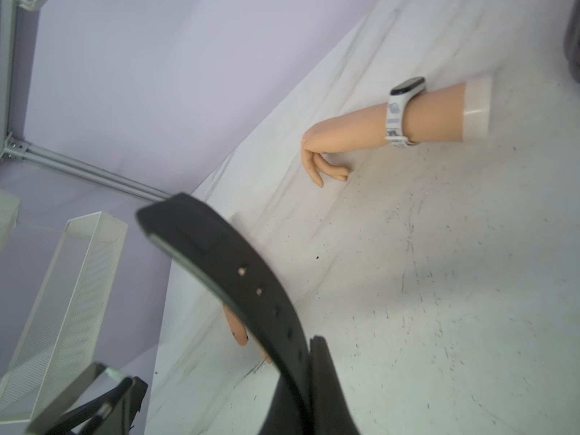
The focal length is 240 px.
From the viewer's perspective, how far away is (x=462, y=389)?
6.88 inches

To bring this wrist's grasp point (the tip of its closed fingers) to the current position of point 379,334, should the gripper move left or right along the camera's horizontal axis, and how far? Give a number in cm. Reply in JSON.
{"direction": "right", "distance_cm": 8.0}

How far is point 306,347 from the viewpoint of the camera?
76mm

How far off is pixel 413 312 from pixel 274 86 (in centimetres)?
46.6

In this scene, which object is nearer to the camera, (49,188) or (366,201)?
(366,201)

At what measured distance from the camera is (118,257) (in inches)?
21.80

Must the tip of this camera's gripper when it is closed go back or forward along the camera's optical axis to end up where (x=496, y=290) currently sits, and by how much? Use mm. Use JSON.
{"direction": "forward", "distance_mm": 79}

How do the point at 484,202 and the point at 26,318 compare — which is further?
the point at 26,318

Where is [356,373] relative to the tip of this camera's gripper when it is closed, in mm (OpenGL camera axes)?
(59, -93, -141)

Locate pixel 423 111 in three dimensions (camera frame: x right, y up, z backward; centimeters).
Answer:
(11.6, 8.5, -20.1)

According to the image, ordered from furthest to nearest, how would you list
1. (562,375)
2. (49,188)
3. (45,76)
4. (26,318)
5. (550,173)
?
1. (49,188)
2. (26,318)
3. (45,76)
4. (550,173)
5. (562,375)

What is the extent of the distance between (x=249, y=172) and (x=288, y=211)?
6.74 inches

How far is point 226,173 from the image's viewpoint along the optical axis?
1.959 ft

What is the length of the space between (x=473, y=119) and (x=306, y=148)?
0.509 feet

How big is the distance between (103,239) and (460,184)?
2.036 ft

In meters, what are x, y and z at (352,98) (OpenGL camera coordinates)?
(0.093, 0.162, -0.347)

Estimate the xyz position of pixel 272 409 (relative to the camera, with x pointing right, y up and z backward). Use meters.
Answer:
(-0.004, -0.046, -0.063)

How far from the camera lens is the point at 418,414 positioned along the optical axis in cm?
19.1

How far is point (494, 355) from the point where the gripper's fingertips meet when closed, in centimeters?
16.3

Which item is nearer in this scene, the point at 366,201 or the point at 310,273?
the point at 366,201

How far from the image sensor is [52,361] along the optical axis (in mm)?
414

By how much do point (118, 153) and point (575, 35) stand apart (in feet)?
2.645

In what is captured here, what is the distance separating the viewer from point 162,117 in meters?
0.565

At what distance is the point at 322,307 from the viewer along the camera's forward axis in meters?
0.287

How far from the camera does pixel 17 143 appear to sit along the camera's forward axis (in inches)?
23.08

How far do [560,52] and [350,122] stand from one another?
0.175 meters

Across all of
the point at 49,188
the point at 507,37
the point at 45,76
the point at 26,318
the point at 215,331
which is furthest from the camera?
the point at 49,188
